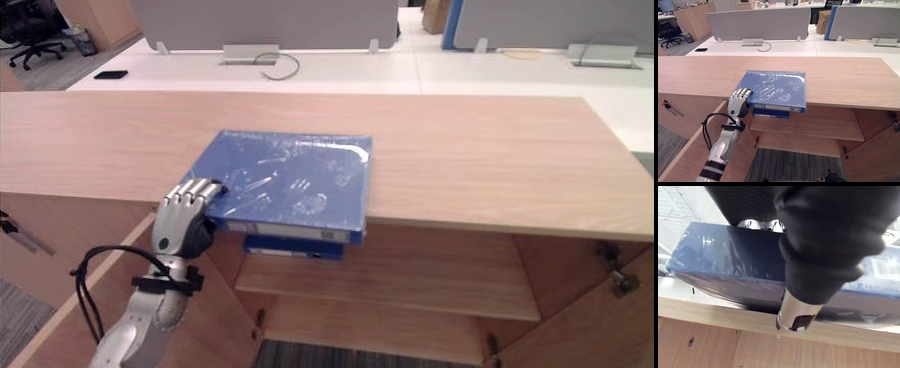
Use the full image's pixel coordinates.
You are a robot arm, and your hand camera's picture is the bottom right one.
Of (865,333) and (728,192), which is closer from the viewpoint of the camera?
(728,192)

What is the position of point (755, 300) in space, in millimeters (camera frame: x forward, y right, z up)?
(103, -24, -19)

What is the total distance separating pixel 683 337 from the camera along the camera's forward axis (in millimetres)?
132

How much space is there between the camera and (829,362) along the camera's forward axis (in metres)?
0.309

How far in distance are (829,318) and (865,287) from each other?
78mm

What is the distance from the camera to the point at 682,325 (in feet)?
0.426

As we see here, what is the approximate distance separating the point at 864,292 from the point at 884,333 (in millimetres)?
76

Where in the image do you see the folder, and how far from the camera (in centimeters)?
(726,257), 8.2 centimeters

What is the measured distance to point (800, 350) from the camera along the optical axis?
12.44 inches

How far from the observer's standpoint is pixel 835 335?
10.4 centimetres

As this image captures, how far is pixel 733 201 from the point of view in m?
0.063

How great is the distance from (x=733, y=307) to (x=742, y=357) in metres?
0.221

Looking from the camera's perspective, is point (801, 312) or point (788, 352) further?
point (788, 352)

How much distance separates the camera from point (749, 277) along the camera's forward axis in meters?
0.077

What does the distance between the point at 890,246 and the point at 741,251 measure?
0.109 meters

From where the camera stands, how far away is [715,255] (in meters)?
0.082

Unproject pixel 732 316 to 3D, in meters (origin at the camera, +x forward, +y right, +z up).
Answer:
(0.108, -0.047, -0.034)
